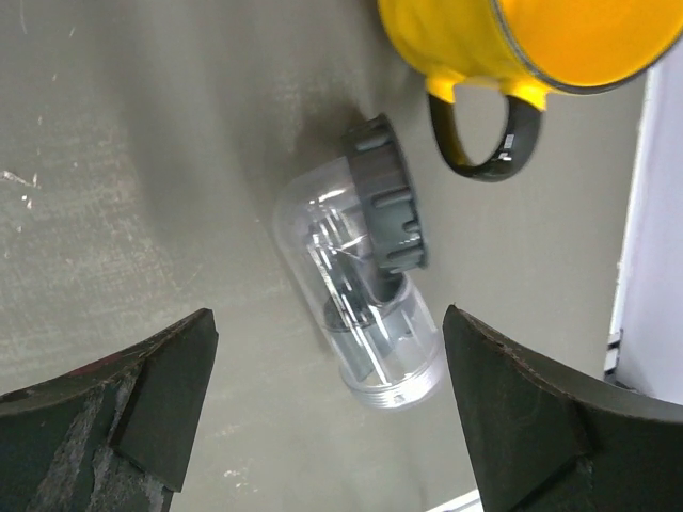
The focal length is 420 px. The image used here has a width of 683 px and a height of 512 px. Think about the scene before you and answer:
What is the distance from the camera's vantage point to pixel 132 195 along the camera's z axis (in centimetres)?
18.3

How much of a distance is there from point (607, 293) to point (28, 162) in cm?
35.9

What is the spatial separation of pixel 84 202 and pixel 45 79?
49mm

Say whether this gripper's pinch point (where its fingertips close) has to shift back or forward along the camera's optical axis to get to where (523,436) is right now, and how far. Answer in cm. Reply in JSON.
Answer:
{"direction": "back", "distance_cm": 6.1}

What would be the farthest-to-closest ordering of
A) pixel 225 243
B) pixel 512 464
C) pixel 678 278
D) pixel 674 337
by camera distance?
pixel 674 337 > pixel 678 278 > pixel 225 243 > pixel 512 464

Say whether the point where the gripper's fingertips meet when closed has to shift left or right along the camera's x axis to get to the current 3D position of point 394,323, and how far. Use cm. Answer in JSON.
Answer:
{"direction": "right", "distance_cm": 2.8}

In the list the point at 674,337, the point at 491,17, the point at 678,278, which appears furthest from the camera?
the point at 674,337

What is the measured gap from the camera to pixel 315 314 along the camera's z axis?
0.702 ft

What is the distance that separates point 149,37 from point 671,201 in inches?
12.54

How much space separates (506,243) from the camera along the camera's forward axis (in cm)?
25.9

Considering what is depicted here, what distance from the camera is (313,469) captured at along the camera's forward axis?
28.1 cm

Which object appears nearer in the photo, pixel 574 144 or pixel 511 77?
pixel 511 77

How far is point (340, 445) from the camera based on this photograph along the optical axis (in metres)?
0.280

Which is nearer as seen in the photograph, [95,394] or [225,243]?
[95,394]

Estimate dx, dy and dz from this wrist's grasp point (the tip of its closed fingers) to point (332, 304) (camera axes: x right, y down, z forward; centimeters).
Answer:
(0.0, 0.0, 4.2)

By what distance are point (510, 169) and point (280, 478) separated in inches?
9.43

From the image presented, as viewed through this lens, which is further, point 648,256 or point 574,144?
point 648,256

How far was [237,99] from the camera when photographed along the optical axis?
18.1 cm

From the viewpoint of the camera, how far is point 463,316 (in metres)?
0.132

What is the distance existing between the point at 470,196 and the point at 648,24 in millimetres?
112

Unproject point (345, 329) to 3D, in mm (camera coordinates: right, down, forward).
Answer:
(2, 32, 192)

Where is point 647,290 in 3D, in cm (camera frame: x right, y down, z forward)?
(23.0, 2.3, 31.0)

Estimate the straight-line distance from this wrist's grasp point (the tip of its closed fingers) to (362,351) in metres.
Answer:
0.053

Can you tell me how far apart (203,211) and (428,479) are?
26.8cm

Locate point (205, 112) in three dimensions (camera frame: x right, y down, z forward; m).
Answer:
(-0.059, -0.063, 0.179)

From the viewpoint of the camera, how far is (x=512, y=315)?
0.933 ft

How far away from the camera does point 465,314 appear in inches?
5.36
